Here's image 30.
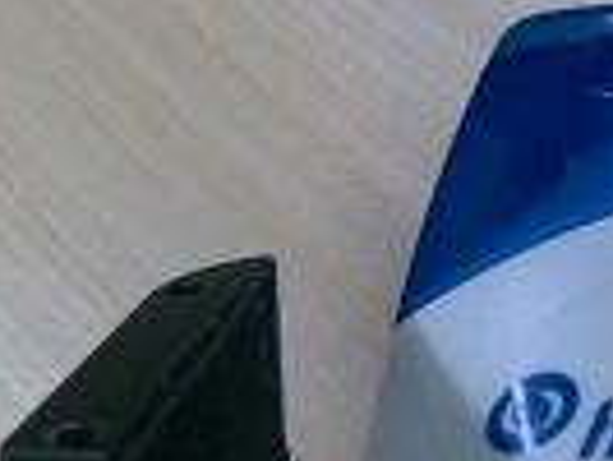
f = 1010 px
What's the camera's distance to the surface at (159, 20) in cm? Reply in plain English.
Depth: 16.2 centimetres.
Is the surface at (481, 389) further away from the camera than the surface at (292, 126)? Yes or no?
no
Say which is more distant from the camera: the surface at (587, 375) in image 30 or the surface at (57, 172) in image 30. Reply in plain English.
The surface at (57, 172) in image 30.
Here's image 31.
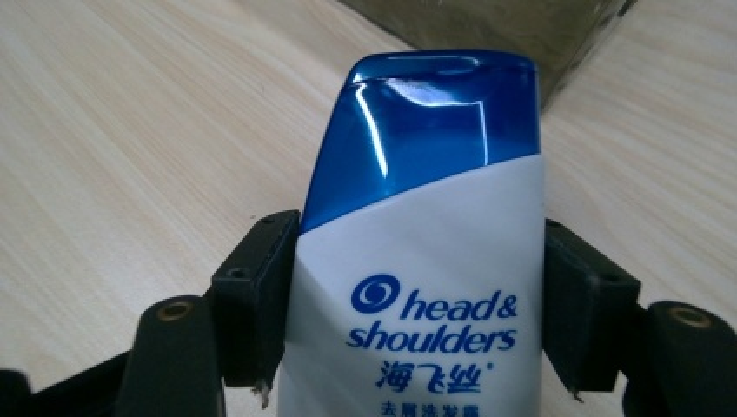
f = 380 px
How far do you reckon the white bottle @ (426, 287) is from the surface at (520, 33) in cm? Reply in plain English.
About 10.7 centimetres.
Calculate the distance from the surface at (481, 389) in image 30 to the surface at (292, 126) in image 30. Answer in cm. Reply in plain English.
I'd say 6.2 centimetres.
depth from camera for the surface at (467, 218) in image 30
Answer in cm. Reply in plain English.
It's 11.0 centimetres away.
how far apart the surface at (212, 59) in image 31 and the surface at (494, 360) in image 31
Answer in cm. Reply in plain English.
Somewhere around 18.5 centimetres.
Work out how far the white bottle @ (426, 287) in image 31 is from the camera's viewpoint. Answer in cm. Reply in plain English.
Approximately 7.5 centimetres.
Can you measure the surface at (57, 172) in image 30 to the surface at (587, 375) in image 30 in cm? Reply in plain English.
Around 9.1 centimetres, point to point.
